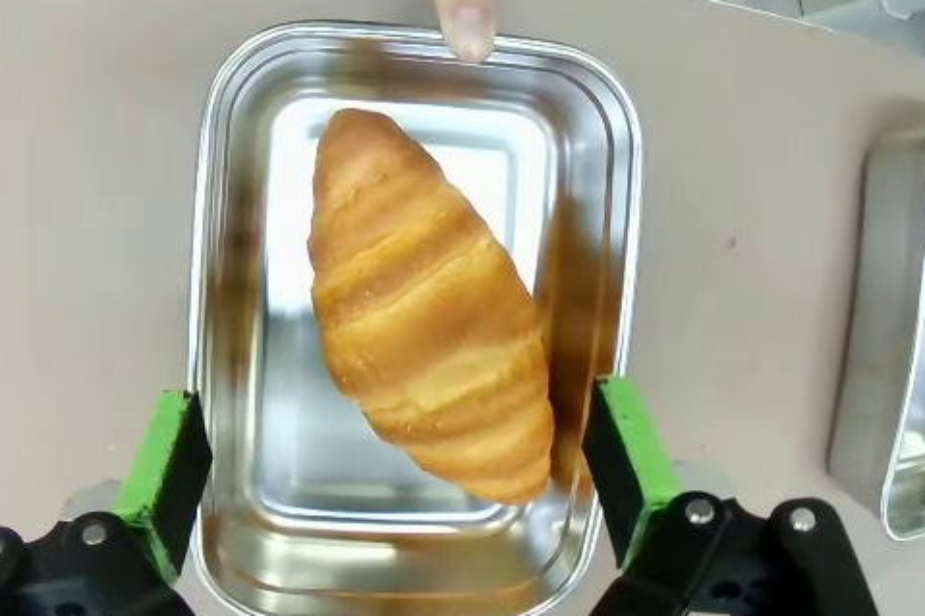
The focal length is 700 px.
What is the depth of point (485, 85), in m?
0.224
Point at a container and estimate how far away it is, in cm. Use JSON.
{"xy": [325, 530], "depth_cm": 24.2}
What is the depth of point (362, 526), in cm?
24.5
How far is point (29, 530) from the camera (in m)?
0.246
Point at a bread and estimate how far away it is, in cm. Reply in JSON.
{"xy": [423, 304], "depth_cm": 20.2}
